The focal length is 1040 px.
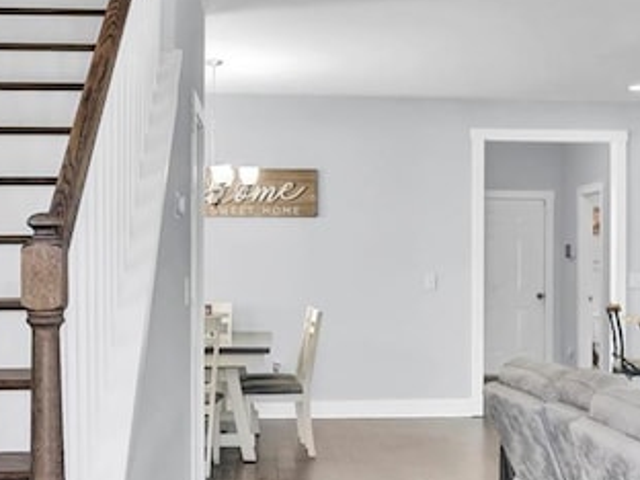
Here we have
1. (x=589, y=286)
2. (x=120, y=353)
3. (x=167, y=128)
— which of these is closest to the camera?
(x=120, y=353)

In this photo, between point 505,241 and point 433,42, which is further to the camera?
point 505,241

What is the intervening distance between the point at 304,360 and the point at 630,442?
424 cm

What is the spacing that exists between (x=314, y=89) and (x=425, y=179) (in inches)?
45.5

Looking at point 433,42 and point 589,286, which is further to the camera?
point 589,286

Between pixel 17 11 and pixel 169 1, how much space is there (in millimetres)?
885

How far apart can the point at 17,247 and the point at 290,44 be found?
11.7ft

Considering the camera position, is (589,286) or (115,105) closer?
(115,105)

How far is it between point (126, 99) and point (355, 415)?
593 centimetres

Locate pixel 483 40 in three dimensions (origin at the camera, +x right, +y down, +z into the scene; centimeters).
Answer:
(97, -119, 617)

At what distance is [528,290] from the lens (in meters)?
11.2

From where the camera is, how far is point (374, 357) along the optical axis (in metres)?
8.25

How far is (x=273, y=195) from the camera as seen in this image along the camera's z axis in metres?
8.19

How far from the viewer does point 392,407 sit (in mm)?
8224

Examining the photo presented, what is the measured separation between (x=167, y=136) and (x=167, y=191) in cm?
29

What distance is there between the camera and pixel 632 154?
8.43 metres

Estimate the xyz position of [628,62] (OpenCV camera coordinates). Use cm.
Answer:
(202, -116, 675)

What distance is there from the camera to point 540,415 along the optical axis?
3.34 meters

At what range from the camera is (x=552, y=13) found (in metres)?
5.53

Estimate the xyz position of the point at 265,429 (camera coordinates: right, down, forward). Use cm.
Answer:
(-40, 140, 763)

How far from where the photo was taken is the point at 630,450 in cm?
251

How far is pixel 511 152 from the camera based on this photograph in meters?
11.1

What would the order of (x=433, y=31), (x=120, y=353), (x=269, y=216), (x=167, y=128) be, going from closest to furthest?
(x=120, y=353)
(x=167, y=128)
(x=433, y=31)
(x=269, y=216)
